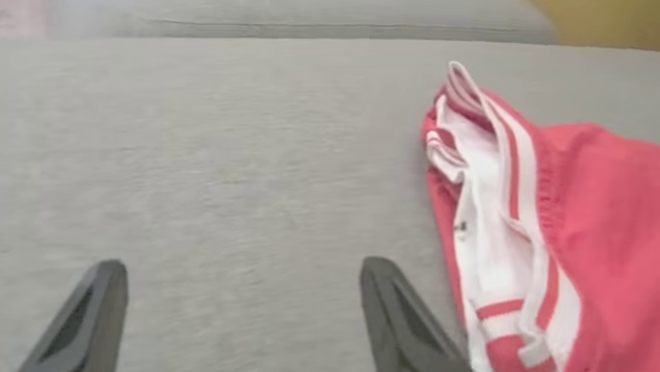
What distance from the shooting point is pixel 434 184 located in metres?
0.243

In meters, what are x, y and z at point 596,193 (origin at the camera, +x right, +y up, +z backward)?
(0.089, -0.003, -0.215)

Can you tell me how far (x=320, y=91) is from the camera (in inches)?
12.74

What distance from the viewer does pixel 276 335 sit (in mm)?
174

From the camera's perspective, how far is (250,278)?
19.0 cm

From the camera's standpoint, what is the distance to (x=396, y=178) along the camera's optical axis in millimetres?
257

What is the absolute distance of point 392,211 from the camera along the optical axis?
0.775 feet

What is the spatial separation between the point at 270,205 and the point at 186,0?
41.0 cm

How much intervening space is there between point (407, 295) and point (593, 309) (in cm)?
9.6

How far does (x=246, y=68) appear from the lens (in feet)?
1.118

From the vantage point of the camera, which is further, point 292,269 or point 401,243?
point 401,243

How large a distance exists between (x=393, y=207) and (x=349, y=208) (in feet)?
0.060

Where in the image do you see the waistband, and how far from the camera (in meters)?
(504, 254), 0.192 meters

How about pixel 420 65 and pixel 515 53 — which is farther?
pixel 515 53

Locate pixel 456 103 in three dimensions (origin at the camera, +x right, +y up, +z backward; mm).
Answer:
(50, 33, -253)

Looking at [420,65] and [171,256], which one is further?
[420,65]

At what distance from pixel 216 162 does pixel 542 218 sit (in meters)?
0.123

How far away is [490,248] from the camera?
194 millimetres
